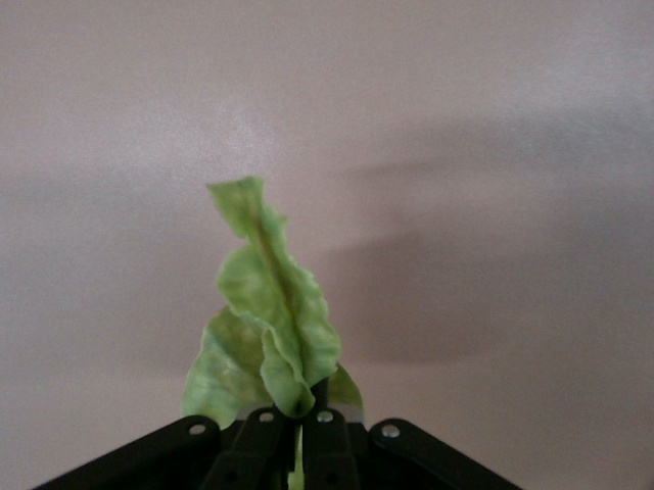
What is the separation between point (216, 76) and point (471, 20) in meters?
0.16

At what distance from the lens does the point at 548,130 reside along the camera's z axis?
0.784ft

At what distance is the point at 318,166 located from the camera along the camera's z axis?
254 millimetres

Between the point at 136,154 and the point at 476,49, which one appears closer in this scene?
the point at 476,49

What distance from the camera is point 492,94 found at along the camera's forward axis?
0.24 meters

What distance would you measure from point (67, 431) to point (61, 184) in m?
0.20

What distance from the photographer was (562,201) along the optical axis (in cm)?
24.8

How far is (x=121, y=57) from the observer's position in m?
0.25

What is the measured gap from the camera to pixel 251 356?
0.474 feet

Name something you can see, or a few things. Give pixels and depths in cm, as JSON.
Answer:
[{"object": "lettuce", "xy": [268, 316], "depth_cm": 12.7}]

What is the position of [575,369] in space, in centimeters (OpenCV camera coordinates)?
(17.2, 8.4, 27.5)

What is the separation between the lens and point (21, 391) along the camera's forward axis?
31.2cm

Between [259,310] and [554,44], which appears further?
[554,44]

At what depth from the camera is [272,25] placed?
23.6 cm

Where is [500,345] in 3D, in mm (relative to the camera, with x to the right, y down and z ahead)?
(118, 67, 274)

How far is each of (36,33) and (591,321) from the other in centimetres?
40.5

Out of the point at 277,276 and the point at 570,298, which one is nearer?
the point at 277,276

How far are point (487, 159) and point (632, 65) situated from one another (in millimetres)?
93
